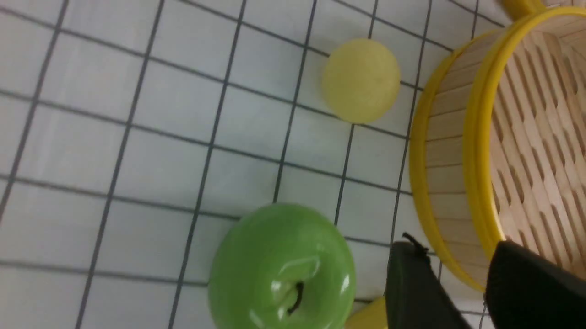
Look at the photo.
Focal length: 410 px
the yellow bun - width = 0.06 meters
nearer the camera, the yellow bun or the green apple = the green apple
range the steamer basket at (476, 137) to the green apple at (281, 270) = 0.15 meters
